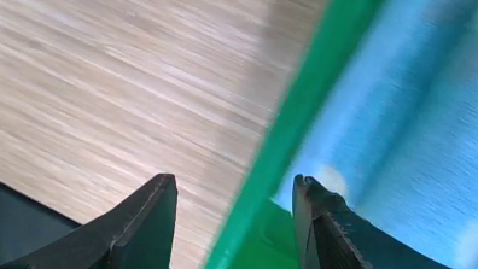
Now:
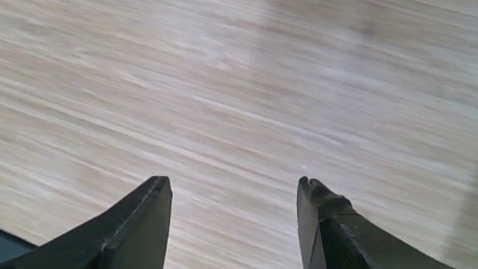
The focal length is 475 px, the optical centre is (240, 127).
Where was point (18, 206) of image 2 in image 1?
hidden
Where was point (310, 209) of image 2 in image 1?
on the gripper
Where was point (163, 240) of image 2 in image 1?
on the gripper
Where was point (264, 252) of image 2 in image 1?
out of view
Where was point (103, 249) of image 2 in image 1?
on the gripper
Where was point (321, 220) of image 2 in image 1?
on the gripper
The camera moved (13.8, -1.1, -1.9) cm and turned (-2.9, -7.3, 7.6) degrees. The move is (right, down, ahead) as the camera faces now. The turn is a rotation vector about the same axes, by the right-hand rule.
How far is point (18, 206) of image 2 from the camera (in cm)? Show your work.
Same point in image 1: hidden, so can't triangulate
Estimated depth ≈ 33.2 cm
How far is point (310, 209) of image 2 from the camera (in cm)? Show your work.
Same point in image 1: it moves with the camera, so can't triangulate
Estimated depth ≈ 12.2 cm
